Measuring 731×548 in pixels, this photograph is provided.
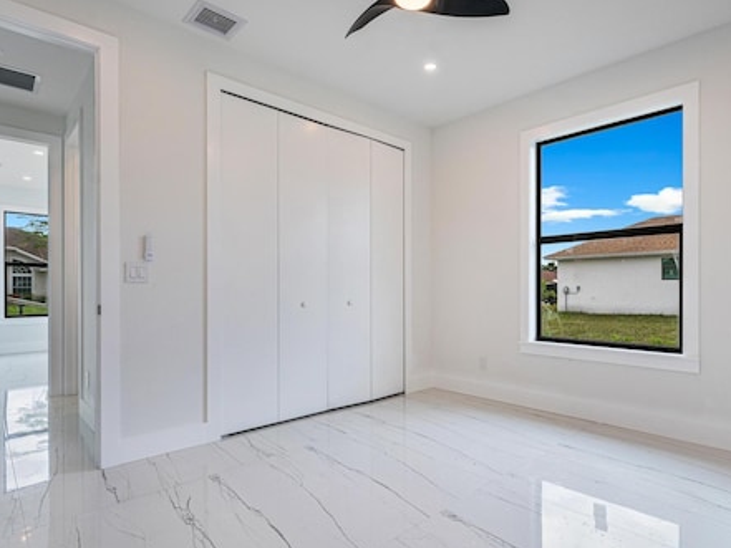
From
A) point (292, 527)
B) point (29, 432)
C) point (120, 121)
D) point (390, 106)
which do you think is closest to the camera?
point (292, 527)

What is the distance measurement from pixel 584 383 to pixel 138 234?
125 inches

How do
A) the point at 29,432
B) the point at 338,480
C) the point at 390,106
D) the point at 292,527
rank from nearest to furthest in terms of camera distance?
1. the point at 292,527
2. the point at 338,480
3. the point at 29,432
4. the point at 390,106

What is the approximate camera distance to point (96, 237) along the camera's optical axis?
273cm

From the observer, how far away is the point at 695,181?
8.50 ft

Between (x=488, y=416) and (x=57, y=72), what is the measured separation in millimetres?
4028

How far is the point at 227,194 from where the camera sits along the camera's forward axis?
315cm

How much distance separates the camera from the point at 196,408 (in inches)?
117

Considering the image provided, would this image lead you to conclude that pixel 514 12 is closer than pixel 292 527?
No

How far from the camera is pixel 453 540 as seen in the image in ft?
5.60

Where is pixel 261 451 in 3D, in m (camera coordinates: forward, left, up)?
(2.82, 0.62, -1.10)

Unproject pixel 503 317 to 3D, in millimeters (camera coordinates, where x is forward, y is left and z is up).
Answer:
(3744, -1225, -381)

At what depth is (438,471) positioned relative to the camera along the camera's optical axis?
7.80ft

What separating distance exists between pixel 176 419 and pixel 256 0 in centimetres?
253

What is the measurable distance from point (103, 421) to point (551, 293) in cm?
324

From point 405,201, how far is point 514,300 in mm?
1396

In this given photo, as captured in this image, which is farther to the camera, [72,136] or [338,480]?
[72,136]

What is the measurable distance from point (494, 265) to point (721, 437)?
2043 millimetres

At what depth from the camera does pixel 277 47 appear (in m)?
3.14

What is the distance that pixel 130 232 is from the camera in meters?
2.76

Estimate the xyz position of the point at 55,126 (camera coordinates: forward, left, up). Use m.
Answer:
(4.50, 2.78, 1.34)

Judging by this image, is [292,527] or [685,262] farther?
[685,262]

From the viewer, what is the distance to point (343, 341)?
376cm
